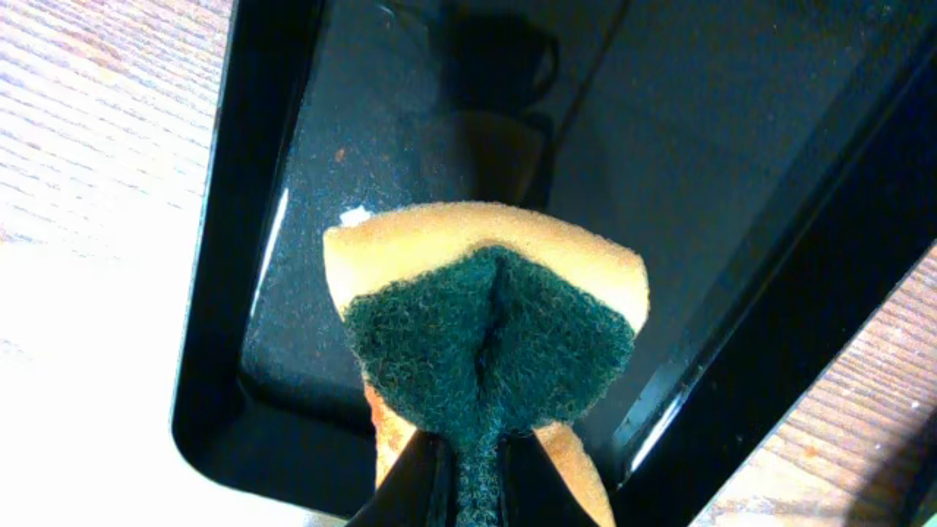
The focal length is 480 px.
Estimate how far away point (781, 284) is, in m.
0.169
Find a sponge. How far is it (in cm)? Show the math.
Pixel: (489, 299)
Edges: (362, 364), (625, 364)
Size in the image = 625 - 362 = 263 px
Actual size: about 4.3 cm
Depth = focal length * actual size / size in the image = 480 * 4.3 / 263 = 7.8 cm
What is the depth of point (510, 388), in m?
0.077
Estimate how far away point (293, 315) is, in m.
0.182
